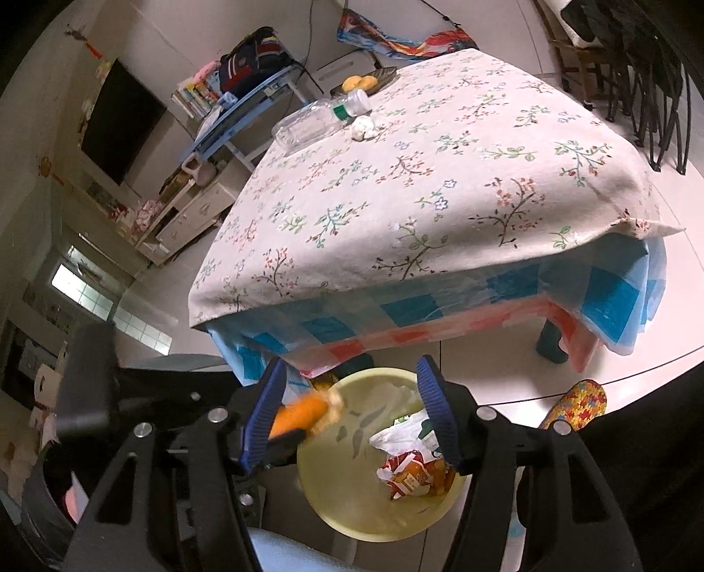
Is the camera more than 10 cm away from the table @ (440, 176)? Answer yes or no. Yes.
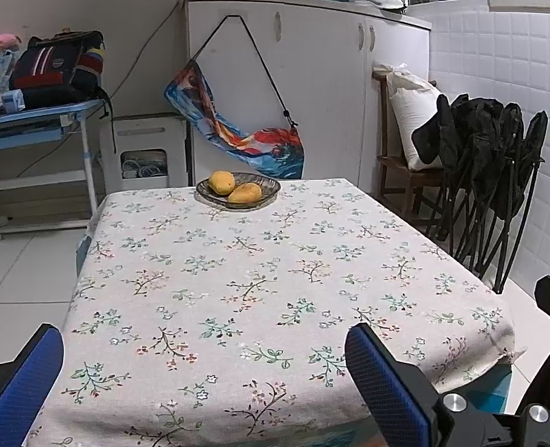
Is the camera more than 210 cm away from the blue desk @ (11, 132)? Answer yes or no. No.
